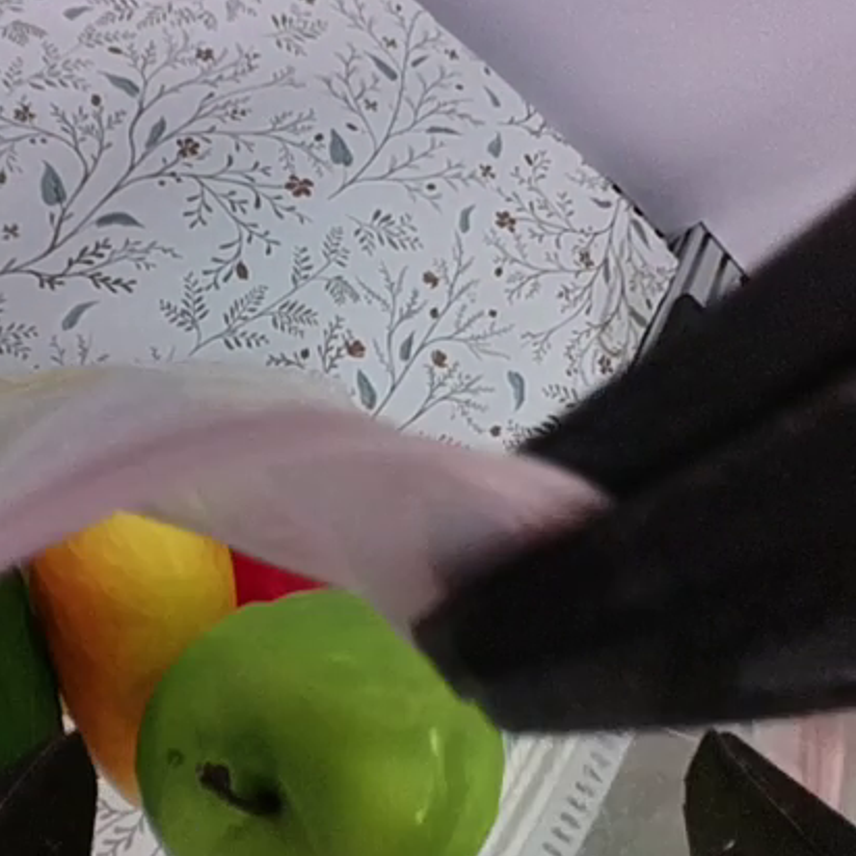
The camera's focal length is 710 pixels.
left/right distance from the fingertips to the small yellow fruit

Left by 5.9 centimeters

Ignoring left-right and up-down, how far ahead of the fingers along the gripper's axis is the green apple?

0.7 centimeters

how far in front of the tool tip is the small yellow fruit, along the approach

5.6 centimeters

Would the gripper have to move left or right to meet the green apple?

Left

